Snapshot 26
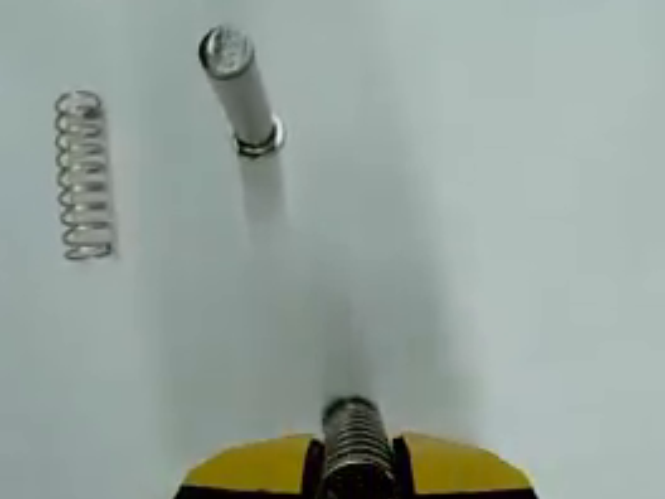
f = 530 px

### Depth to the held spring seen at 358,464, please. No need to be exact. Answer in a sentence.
The distance between the lens and the held spring seen at 358,464 is 11 centimetres.

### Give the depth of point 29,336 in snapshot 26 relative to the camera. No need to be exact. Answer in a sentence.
Point 29,336 in snapshot 26 has a depth from the camera of 15 centimetres.

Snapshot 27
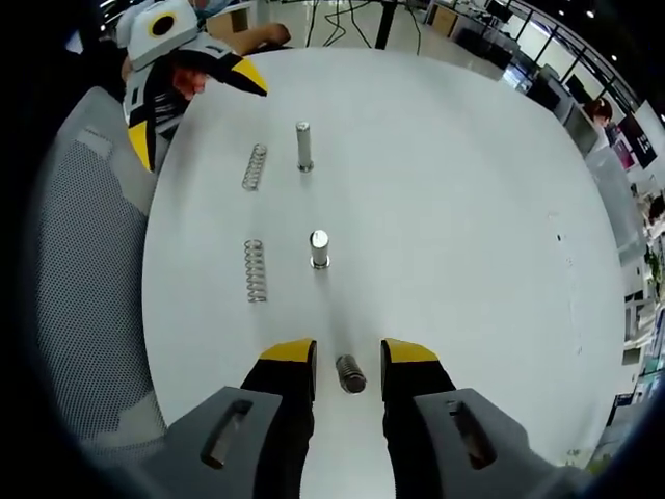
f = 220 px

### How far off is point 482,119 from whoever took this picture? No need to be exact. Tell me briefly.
The camera is separated from point 482,119 by 30 centimetres.

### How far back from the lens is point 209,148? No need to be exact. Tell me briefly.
The range from the camera to point 209,148 is 22 centimetres.

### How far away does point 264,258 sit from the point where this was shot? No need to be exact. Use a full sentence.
The distance from the camera to point 264,258 comes out to 19 centimetres.

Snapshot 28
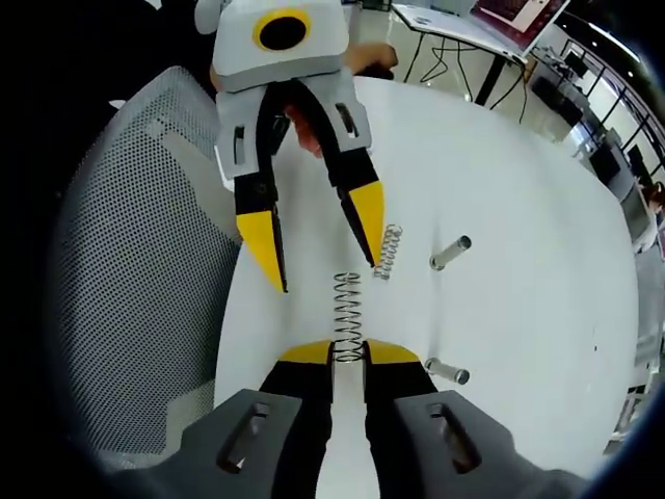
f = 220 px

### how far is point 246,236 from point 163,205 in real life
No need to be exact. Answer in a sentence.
The direct distance between point 163,205 and point 246,236 works out to 12 centimetres.

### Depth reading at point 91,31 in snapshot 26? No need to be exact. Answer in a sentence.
In camera coordinates, point 91,31 in snapshot 26 has a depth of 16 centimetres.

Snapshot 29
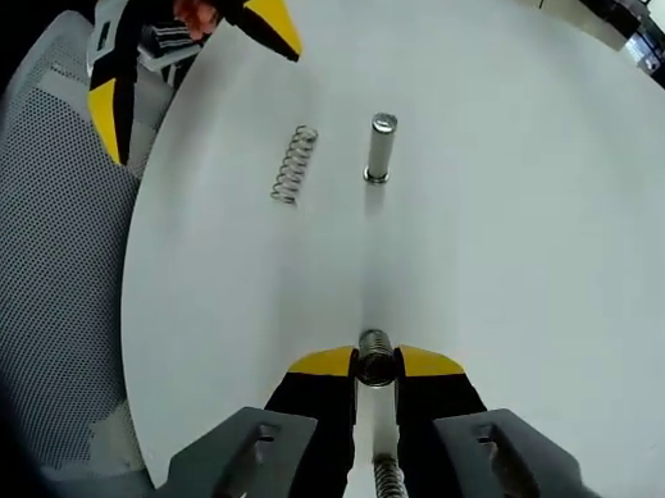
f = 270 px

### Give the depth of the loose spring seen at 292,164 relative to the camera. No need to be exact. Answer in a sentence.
The image puts the loose spring seen at 292,164 at a depth of 17 centimetres.

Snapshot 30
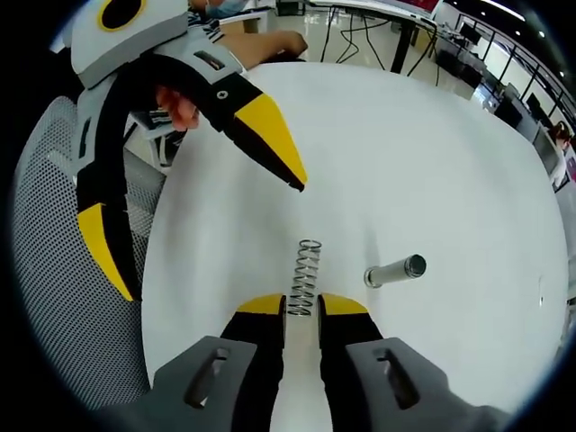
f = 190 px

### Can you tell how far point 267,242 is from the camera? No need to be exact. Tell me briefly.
The camera is separated from point 267,242 by 14 centimetres.

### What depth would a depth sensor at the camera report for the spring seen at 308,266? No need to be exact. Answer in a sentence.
The spring seen at 308,266 appears at a camera distance of 13 centimetres.

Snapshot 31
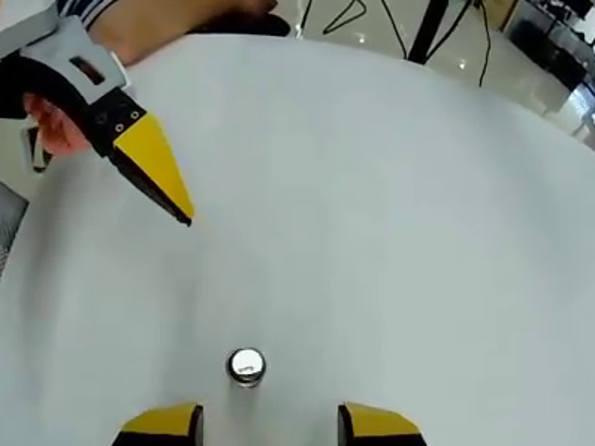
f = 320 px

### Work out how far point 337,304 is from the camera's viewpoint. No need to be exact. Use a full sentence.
The distance from the camera to point 337,304 comes out to 18 centimetres.

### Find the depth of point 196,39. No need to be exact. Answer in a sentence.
In this image, the depth of point 196,39 is roughly 33 centimetres.

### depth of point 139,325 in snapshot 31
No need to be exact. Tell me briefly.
Point 139,325 in snapshot 31 is at a depth of 16 centimetres.

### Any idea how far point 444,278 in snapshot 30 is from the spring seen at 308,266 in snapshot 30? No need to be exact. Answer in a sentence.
The spring seen at 308,266 in snapshot 30 lies at a distance from point 444,278 in snapshot 30 of about 12 centimetres.

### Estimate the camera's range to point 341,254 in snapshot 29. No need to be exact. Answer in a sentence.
The z-distance from the camera to point 341,254 in snapshot 29 is 16 centimetres.

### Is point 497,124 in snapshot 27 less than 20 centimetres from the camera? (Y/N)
N

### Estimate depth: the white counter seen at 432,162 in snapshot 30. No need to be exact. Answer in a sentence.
From where the picture was taken, the white counter seen at 432,162 in snapshot 30 is about 17 centimetres away.

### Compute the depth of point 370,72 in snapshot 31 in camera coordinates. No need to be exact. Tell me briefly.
The depth at point 370,72 in snapshot 31 is 33 centimetres.

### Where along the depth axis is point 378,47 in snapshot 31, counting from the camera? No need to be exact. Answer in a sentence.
The estimated depth of point 378,47 in snapshot 31 from the camera is 159 centimetres.

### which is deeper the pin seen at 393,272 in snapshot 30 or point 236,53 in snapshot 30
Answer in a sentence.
Between the pin seen at 393,272 in snapshot 30 and point 236,53 in snapshot 30, the more distant from the lens is point 236,53 in snapshot 30.

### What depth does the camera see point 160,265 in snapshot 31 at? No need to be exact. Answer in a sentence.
The distance between the lens and point 160,265 in snapshot 31 is 18 centimetres.

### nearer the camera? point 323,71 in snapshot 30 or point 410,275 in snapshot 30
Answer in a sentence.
Between point 323,71 in snapshot 30 and point 410,275 in snapshot 30, the one that comes first in depth is point 410,275 in snapshot 30.

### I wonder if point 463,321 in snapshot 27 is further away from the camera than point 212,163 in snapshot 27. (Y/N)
N

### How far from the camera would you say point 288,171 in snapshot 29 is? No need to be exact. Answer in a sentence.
Measured from the camera, point 288,171 in snapshot 29 is 17 centimetres away.

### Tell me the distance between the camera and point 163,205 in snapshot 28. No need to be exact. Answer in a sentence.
From the lens, point 163,205 in snapshot 28 is about 15 centimetres away.

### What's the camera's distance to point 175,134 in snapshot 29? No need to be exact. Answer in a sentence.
The camera is separated from point 175,134 in snapshot 29 by 19 centimetres.

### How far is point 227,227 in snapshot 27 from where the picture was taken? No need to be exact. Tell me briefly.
The depth at point 227,227 in snapshot 27 is 19 centimetres.

